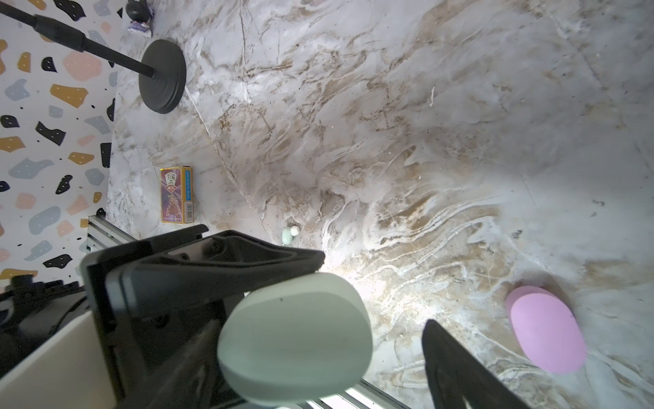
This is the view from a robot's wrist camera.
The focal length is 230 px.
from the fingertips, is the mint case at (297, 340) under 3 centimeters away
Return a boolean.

true

